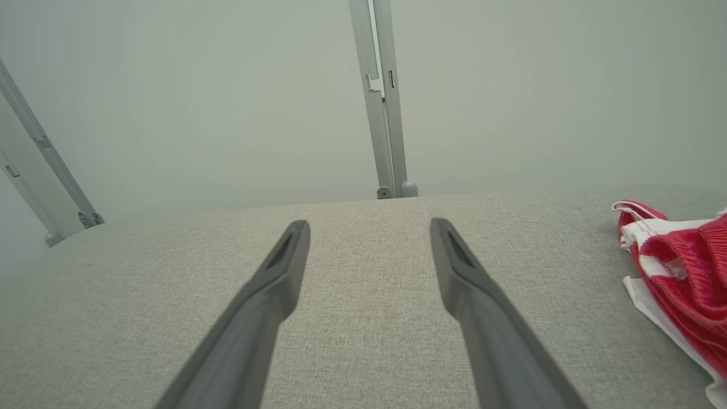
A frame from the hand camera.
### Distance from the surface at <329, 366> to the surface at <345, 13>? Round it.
58 cm

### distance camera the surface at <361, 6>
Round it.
55 cm

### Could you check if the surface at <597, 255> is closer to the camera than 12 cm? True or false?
false

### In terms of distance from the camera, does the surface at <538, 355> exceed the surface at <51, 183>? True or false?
false

